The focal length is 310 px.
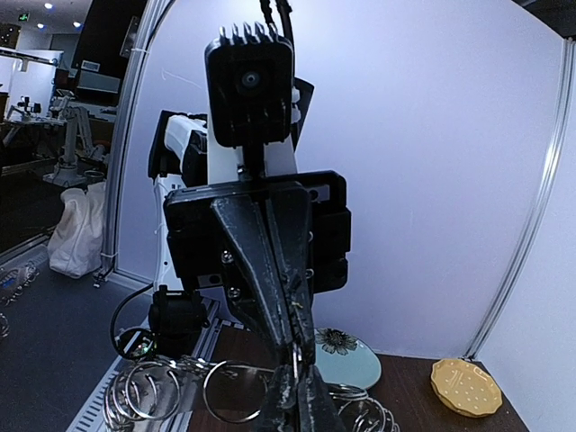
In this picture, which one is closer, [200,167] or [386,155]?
[200,167]

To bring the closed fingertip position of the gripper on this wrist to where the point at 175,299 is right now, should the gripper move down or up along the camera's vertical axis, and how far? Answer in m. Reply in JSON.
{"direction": "down", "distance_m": 0.073}

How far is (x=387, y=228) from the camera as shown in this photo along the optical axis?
65.0cm

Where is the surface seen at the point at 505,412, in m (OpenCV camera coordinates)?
(0.485, 0.453, 0.472)

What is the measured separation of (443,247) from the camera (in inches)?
26.03

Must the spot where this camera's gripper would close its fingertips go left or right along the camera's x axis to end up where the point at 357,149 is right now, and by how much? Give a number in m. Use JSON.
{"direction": "right", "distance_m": 0.133}

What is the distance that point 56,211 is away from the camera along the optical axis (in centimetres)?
232.7

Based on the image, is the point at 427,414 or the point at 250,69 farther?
the point at 427,414

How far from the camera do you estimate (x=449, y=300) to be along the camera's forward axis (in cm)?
69.6

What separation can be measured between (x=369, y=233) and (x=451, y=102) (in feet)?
1.14

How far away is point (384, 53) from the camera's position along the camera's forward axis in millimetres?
551

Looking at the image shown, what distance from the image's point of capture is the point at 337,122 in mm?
593

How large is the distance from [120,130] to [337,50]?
1.594ft

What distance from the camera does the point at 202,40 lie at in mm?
544

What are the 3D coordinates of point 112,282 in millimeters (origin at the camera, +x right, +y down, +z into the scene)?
(-425, 162, 624)

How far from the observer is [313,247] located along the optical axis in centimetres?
16.9

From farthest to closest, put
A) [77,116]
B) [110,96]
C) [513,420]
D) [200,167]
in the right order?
1. [110,96]
2. [77,116]
3. [513,420]
4. [200,167]

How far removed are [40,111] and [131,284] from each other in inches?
149.94

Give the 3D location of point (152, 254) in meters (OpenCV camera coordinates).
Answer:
(-0.326, 0.095, 0.662)

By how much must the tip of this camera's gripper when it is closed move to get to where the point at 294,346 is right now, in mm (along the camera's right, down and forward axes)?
(-1, -13, -2)

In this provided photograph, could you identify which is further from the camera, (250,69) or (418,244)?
(418,244)

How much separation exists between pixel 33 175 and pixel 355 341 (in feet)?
13.57

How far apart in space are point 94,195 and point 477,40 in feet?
3.22

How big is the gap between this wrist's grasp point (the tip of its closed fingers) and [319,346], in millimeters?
579

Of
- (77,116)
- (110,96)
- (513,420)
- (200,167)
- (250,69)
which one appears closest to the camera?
(250,69)

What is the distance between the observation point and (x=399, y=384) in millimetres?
549

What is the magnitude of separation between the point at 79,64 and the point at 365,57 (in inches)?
25.28
